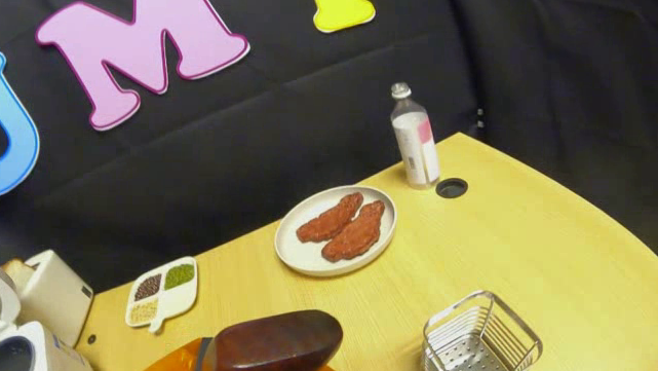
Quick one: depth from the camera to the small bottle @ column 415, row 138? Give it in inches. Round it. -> The small bottle @ column 415, row 138 sits about 20 inches away.
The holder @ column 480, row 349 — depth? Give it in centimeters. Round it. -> I'd say 27 centimeters.
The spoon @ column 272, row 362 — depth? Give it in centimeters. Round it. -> Somewhere near 6 centimeters.
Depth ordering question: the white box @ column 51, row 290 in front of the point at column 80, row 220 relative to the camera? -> Yes.
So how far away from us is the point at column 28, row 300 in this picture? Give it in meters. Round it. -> Depth: 0.36 meters.
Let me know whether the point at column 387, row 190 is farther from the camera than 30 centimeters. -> Yes.
